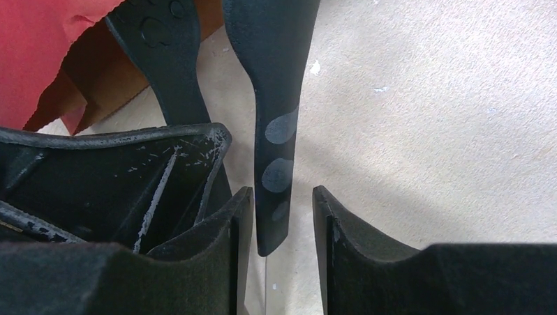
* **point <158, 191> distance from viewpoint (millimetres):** 118
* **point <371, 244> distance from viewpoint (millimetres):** 76
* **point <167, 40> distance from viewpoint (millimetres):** 122
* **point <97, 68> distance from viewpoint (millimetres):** 185
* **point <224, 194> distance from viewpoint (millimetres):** 163
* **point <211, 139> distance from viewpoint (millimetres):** 143
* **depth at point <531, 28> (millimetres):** 136
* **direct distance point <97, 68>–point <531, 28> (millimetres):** 234
